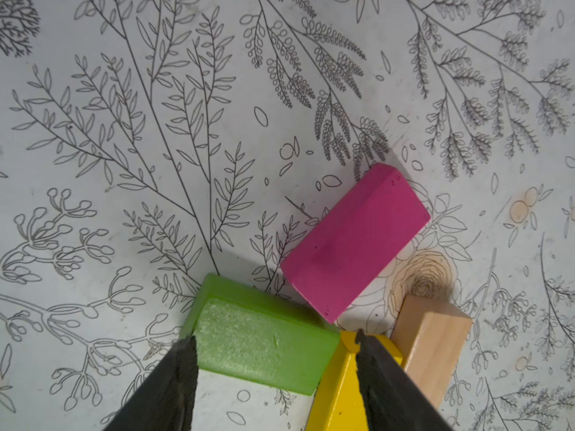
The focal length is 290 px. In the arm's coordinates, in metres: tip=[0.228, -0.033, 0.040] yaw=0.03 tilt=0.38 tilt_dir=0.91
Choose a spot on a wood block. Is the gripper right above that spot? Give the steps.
Wood block: pixel (432, 341)
Where the gripper would land: (258, 314)
Offset right in the picture ≈ 0.084 m
Offset up in the picture ≈ -0.028 m
Picture right, in the arm's axes = (cos(yaw), sin(yaw)) = (cos(0.03), sin(0.03)) = (1.000, 0.030)
Picture up, in the arm's axes = (-sin(yaw), cos(yaw)) = (-0.030, 1.000)
Move = offset right · picture right + offset up · picture up = 0.084 · (1.000, 0.030) + (-0.028) · (-0.030, 1.000) = (0.085, -0.025) m
Goal = tip + move = (0.228, -0.033) + (0.085, -0.025) = (0.313, -0.058) m
Length of the move = √(0.085² + (-0.025)²) = 0.089 m
Lined up (within 0.02 m)? 0.089 ≥ 0.02, so no
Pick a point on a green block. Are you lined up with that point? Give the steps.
Green block: pixel (256, 345)
Where the gripper would land: (258, 314)
Offset right in the picture ≈ 0.000 m
Offset up in the picture ≈ -0.013 m
Picture right, in the arm's axes = (cos(yaw), sin(yaw)) = (cos(0.03), sin(0.03)) = (1.000, 0.030)
Picture up, in the arm's axes = (-sin(yaw), cos(yaw)) = (-0.030, 1.000)
Move = offset right · picture right + offset up · picture up = 0.000 · (1.000, 0.030) + (-0.013) · (-0.030, 1.000) = (0.000, -0.013) m
Goal = tip + move = (0.228, -0.033) + (0.000, -0.013) = (0.228, -0.046) m
Length of the move = √(0.000² + (-0.013)²) = 0.013 m
Lined up (within 0.02 m)? 0.013 < 0.02, so yes
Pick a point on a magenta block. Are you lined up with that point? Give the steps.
Magenta block: pixel (354, 241)
Where the gripper would land: (258, 314)
Offset right in the picture ≈ 0.040 m
Offset up in the picture ≈ 0.024 m
Picture right, in the arm's axes = (cos(yaw), sin(yaw)) = (cos(0.03), sin(0.03)) = (1.000, 0.030)
Picture up, in the arm's axes = (-sin(yaw), cos(yaw)) = (-0.030, 1.000)
Move = offset right · picture right + offset up · picture up = 0.040 · (1.000, 0.030) + 0.024 · (-0.030, 1.000) = (0.039, 0.025) m
Goal = tip + move = (0.228, -0.033) + (0.039, 0.025) = (0.267, -0.008) m
Length of the move = √(0.039² + 0.025²) = 0.046 m
Lined up (within 0.02 m)? 0.046 ≥ 0.02, so no
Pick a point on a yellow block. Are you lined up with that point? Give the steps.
Yellow block: pixel (334, 395)
Where the gripper would land: (258, 314)
Offset right in the picture ≈ 0.036 m
Offset up in the picture ≈ -0.046 m
Picture right, in the arm's axes = (cos(yaw), sin(yaw)) = (cos(0.03), sin(0.03)) = (1.000, 0.030)
Picture up, in the arm's axes = (-sin(yaw), cos(yaw)) = (-0.030, 1.000)
Move = offset right · picture right + offset up · picture up = 0.036 · (1.000, 0.030) + (-0.046) · (-0.030, 1.000) = (0.037, -0.045) m
Goal = tip + move = (0.228, -0.033) + (0.037, -0.045) = (0.265, -0.078) m
Length of the move = √(0.037² + (-0.045)²) = 0.058 m
Lined up (within 0.02 m)? 0.058 ≥ 0.02, so no
